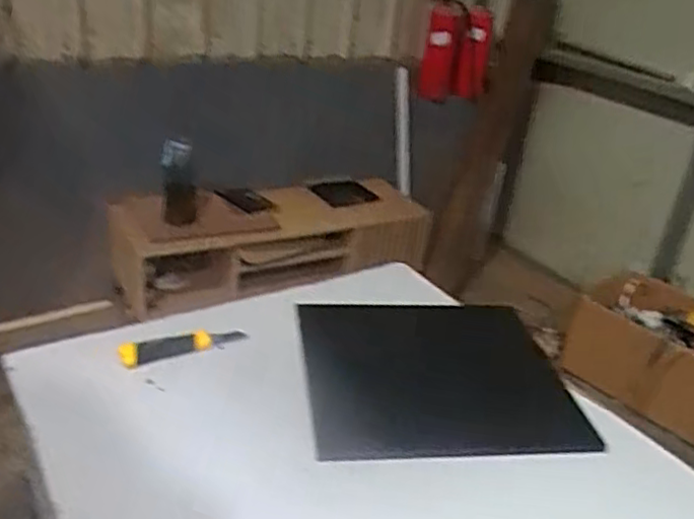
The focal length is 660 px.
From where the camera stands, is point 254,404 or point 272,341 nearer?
point 254,404

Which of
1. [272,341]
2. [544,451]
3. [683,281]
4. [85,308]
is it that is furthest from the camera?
[683,281]

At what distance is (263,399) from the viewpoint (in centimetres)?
91.4

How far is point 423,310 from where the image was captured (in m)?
1.100

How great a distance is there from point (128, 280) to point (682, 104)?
198.5cm

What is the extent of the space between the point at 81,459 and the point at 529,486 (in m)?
0.601

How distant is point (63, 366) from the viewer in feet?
3.074

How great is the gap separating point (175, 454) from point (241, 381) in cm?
13.2

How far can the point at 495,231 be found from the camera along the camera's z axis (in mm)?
2710

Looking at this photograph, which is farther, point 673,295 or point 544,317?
point 544,317

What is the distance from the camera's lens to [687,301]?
95.40 inches

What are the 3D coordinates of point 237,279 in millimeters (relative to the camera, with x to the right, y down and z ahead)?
(-399, 72, 2420)

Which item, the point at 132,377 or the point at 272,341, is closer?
the point at 132,377

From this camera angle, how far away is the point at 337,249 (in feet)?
8.106

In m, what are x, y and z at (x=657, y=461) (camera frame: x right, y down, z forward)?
(0.408, 0.266, 0.868)

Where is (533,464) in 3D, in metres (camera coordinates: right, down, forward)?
(0.241, 0.266, 0.855)

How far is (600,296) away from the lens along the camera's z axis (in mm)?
2521

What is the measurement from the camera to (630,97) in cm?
224.4

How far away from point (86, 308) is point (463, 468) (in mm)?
1824

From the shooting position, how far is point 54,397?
0.926 m

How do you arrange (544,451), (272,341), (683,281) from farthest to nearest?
(683,281) > (272,341) > (544,451)

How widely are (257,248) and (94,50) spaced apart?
0.891 meters

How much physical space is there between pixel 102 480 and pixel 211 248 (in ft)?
5.011
